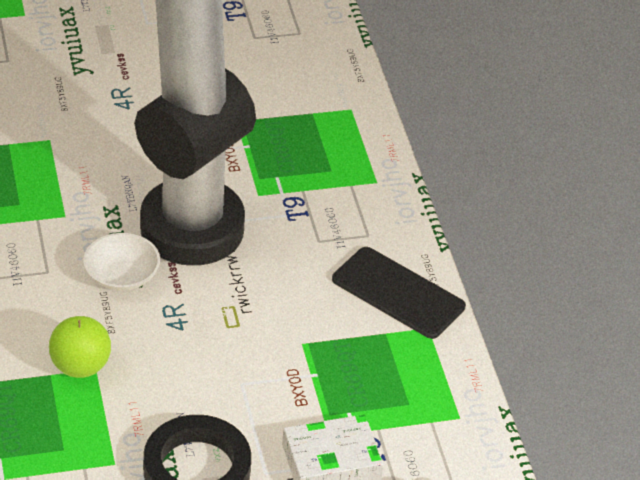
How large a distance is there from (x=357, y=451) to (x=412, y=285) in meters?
0.277

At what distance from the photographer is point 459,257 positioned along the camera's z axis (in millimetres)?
3452

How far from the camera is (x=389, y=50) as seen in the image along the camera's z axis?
381.6cm

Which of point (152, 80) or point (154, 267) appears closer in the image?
point (154, 267)

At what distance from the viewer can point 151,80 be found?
2.679 metres

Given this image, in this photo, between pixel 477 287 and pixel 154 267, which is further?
pixel 477 287

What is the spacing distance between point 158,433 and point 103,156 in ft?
1.518

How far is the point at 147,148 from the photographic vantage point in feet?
7.777

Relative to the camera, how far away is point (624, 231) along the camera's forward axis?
138.61 inches

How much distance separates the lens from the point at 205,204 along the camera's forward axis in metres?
2.417

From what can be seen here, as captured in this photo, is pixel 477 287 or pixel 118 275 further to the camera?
pixel 477 287

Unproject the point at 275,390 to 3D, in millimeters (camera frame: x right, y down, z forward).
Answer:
(-49, 165, 2324)

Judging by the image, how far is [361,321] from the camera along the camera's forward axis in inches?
94.74

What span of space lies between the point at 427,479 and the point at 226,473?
0.686 feet

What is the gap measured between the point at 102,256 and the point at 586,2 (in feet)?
5.742

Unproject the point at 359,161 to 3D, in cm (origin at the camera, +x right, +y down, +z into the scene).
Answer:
(4.8, -9.6, 259.7)

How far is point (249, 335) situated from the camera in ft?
7.808
